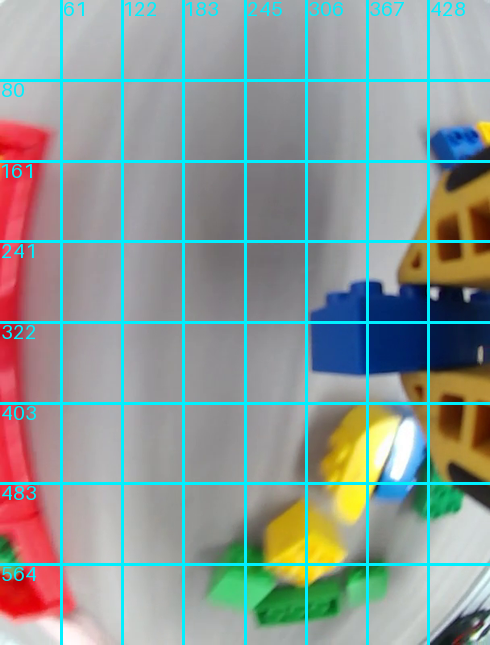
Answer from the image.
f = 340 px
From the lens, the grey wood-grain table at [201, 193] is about 6.8 inches away.
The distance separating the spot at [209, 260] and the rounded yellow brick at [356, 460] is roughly 5.0 inches.
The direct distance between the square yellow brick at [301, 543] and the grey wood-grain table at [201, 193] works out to 7.7 inches.
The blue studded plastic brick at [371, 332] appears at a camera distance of 2.9 inches.
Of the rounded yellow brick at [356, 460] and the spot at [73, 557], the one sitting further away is the spot at [73, 557].
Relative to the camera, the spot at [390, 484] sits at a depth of 5.9 inches.
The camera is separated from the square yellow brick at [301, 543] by 5.8 inches.
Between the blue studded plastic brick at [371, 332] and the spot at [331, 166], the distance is 5.2 inches.
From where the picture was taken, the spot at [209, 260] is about 6.9 inches away.
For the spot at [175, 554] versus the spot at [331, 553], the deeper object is the spot at [175, 554].
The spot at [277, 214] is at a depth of 6.8 inches.
